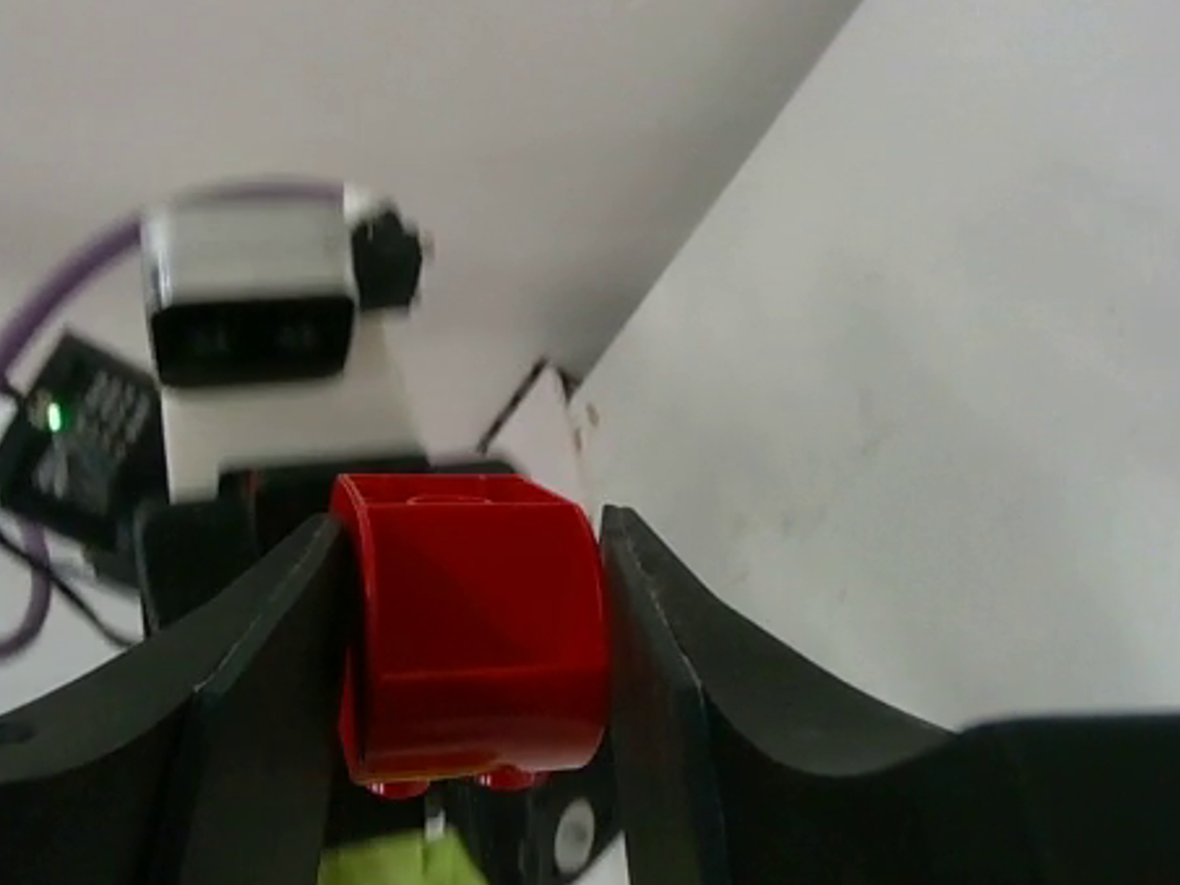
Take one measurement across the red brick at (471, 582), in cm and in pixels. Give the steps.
True size ≈ 4.1 cm
Opposite edges: (469, 474), (476, 779)
Size in the image = √((476 − 469)² + (779 − 474)²) = 305 px
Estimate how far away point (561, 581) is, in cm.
12.7
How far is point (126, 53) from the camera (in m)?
0.648
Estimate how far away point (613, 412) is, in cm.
64.9
